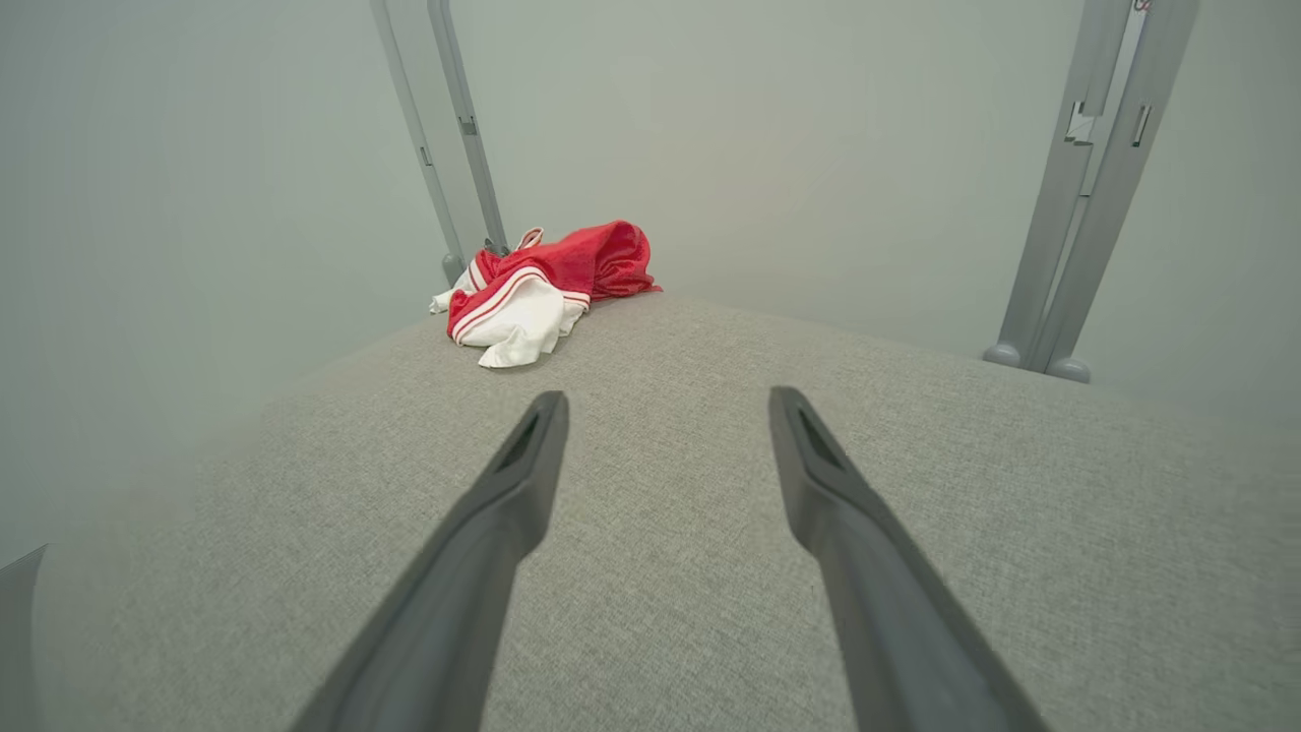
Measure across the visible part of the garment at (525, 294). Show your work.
True size ≈ 20.8 cm
Edge pixels: (452, 339), (638, 227)
Size in the image = √((638 - 452)² + (339 - 227)²) = 217 px
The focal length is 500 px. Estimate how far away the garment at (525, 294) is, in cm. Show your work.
Distance from the camera = focal length × true size / size in the image = 500 × 20.8 / 217 = 47.9 cm
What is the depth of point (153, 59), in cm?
64.3
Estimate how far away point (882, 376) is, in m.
0.333
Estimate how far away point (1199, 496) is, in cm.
22.1
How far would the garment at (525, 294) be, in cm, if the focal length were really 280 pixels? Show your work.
Distance from the camera = focal length × true size / size in the image = 280 × 20.8 / 217 = 26.8 cm
